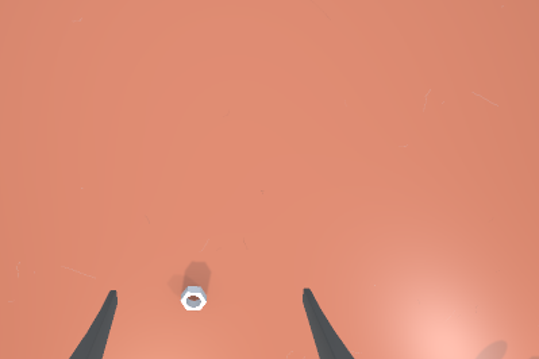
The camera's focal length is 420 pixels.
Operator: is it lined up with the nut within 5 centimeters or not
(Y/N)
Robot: N
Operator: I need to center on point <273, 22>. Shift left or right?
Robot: Right
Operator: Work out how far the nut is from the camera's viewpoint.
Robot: About 29.1 centimeters
